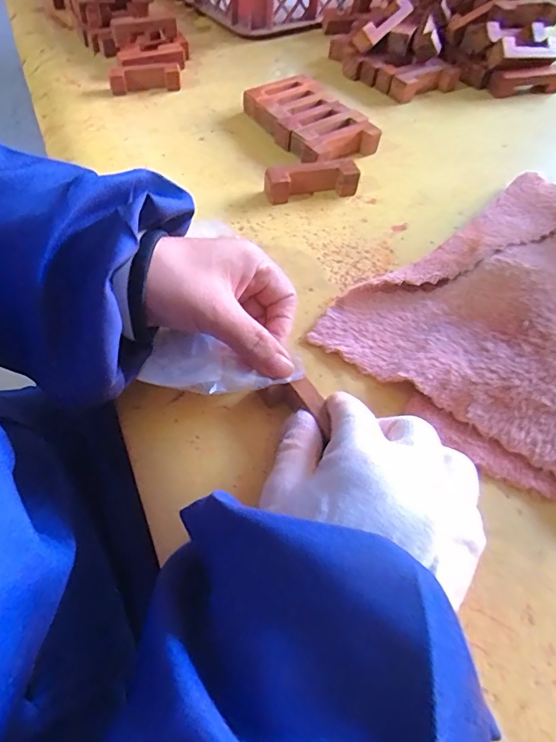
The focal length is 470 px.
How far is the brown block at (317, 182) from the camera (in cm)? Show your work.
Endpoints: (263, 186), (360, 175)
Physical size: about 8.2 cm
Apparent size = sqrt((360 - 263)^2 + (186 - 175)^2) = 98 px
Distance = focal length * physical size / apparent size = 470 * 8.2 / 98 = 39.3 cm
